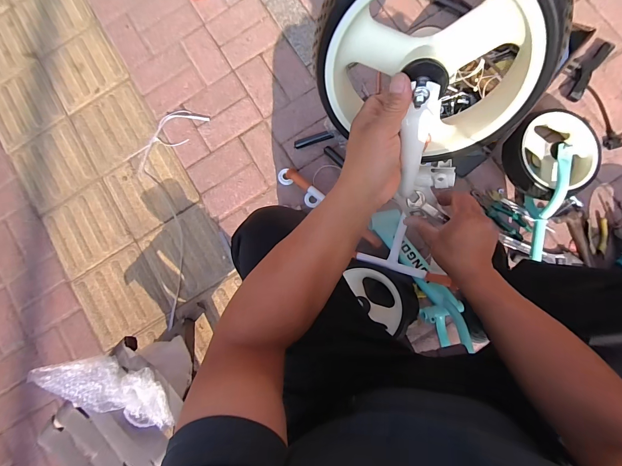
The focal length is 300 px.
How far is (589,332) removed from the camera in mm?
423

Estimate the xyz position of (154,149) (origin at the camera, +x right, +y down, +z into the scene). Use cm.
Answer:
(-49.2, -26.3, 95.6)

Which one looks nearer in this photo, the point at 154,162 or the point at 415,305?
the point at 415,305

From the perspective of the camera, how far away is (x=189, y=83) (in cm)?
97.7

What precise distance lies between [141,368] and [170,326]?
289mm

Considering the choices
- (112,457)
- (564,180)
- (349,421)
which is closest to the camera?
(349,421)

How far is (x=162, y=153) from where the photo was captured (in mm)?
952

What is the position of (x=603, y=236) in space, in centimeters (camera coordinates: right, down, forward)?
(79.5, 1.1, 83.3)

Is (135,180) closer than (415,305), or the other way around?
(415,305)

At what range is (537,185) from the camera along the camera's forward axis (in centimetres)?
78.1

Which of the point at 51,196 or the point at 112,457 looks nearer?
the point at 112,457

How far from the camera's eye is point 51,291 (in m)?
0.94

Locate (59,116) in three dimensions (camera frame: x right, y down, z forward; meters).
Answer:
(-0.806, -0.372, 0.973)

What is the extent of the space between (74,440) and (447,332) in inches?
35.36

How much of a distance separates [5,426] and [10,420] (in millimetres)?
18

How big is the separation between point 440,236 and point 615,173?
799 millimetres

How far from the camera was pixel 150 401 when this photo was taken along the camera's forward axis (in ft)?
1.98

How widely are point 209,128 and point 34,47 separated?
67.3 cm

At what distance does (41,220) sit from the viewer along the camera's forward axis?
0.95 meters

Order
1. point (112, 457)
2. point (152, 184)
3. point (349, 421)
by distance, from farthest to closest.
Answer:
point (152, 184) > point (112, 457) > point (349, 421)

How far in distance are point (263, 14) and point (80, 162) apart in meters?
0.75

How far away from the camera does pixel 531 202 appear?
84.7 cm

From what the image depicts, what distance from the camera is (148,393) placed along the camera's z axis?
60.0 cm
